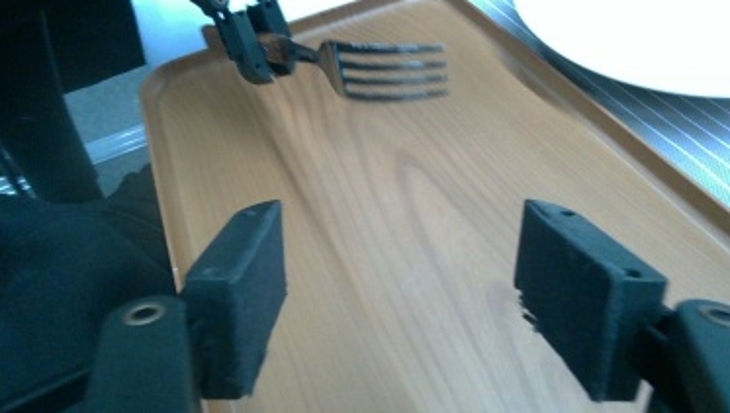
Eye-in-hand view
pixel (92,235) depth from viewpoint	24.8 centimeters.
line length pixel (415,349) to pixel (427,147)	12.6 centimeters.
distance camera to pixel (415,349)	19.4 centimeters.
